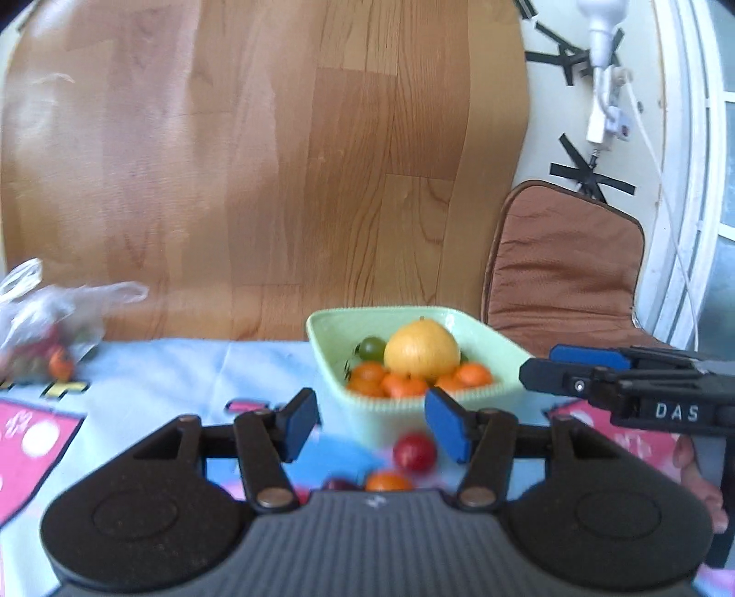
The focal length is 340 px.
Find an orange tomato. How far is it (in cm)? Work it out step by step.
Location: (473, 374)
Edge pixels: (454, 374), (492, 374)
Size in pixels = 492 - 454 = 38 px
Real size: about 3.1 cm
Distance from the camera = focal length * real size / size in pixels = 340 * 3.1 / 38 = 27.7 cm
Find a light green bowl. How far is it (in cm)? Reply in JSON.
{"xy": [376, 421], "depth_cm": 20.5}
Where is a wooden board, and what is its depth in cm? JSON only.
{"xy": [269, 162], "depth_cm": 32.9}
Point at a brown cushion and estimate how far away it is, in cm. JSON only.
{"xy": [568, 256], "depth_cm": 45.0}
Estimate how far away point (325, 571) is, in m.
0.039
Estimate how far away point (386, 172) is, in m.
0.361
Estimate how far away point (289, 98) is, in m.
0.301
